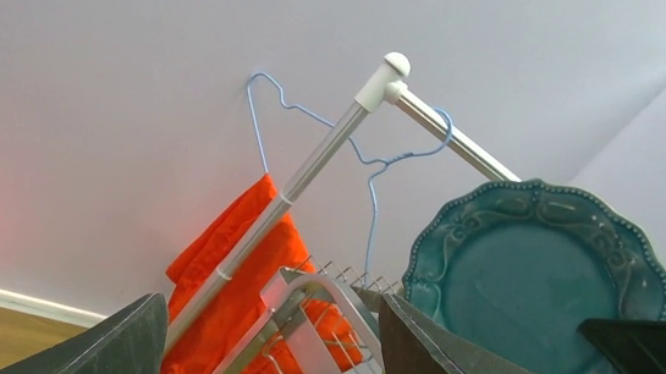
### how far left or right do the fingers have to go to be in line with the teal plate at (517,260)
7.9 inches right.

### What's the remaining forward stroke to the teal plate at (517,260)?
About 6.7 inches.

